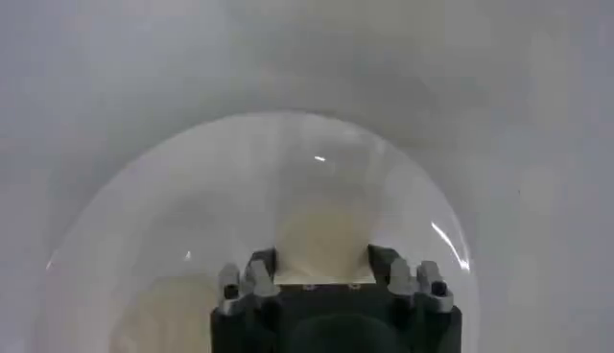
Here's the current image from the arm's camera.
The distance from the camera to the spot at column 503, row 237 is 273 millimeters.
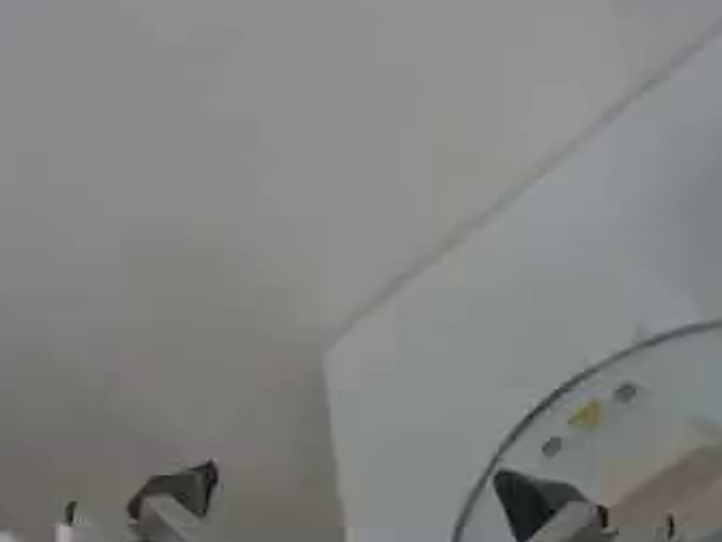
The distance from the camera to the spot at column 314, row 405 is 810 millimeters.
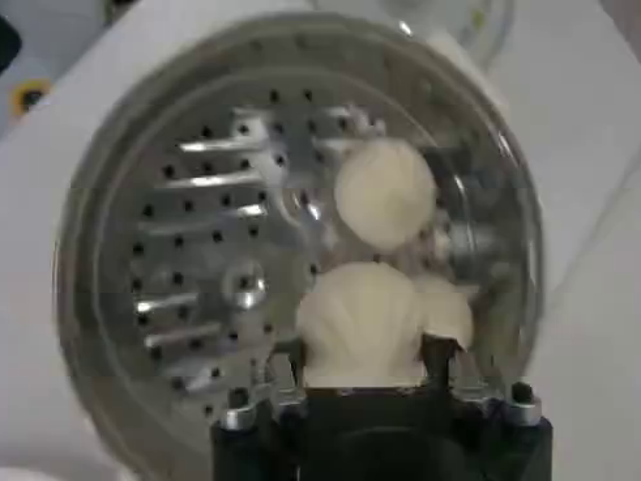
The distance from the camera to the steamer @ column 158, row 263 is 279 millimeters.
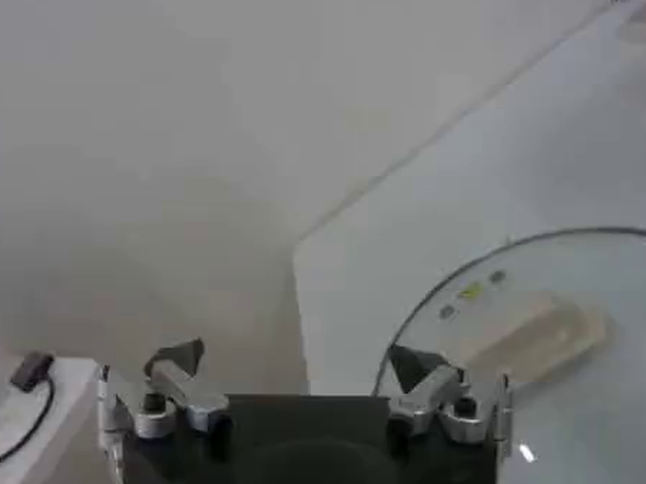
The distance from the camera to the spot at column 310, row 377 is 533 millimeters.
